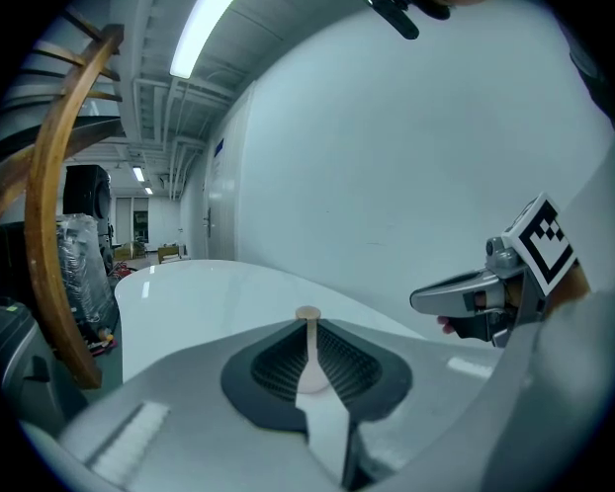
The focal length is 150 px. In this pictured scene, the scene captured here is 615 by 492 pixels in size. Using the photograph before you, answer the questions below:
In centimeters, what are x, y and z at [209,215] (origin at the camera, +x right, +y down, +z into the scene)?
(-104.1, -31.8, 141.4)

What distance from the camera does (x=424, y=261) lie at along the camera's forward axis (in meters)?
0.292

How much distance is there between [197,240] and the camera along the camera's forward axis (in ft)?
6.552

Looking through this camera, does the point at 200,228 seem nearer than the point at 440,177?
No

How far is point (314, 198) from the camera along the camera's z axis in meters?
0.489

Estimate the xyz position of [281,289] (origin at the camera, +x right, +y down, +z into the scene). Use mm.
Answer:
(-80, 135, 444)

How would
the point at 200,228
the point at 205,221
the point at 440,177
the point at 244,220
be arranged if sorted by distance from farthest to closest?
the point at 200,228 → the point at 205,221 → the point at 244,220 → the point at 440,177

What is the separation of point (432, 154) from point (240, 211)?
3.043 feet

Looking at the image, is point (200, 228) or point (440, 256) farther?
point (200, 228)

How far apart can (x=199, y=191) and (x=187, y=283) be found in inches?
77.66

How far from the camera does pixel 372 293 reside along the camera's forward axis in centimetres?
37.8

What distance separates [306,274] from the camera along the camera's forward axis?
538 mm

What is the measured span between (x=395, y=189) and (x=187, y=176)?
4.009m

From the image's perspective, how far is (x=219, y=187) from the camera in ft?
3.758

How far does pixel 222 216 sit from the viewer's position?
43.47 inches

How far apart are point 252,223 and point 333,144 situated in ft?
1.815

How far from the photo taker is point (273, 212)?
646 millimetres
